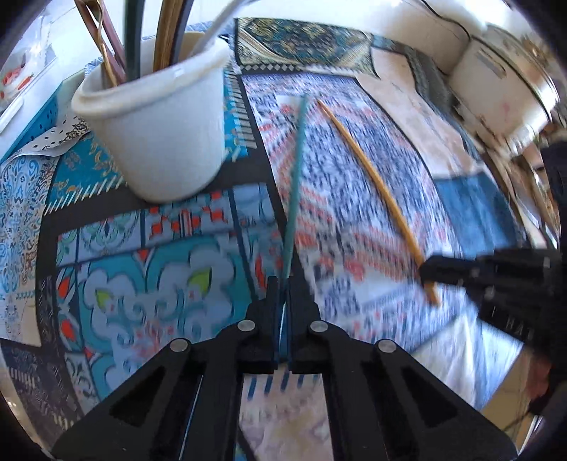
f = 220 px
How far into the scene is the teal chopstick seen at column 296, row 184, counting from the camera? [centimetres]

Approximately 16.3 cm

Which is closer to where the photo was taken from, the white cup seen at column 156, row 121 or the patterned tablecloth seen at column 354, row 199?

The white cup

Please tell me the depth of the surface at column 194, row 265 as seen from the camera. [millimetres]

Approximately 127 mm

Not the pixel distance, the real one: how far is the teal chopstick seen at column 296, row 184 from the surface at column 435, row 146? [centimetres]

Approximately 22.4 cm

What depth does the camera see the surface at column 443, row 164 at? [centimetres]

Approximately 21.6 cm

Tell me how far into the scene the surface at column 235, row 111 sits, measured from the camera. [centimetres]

Approximately 18.9 cm

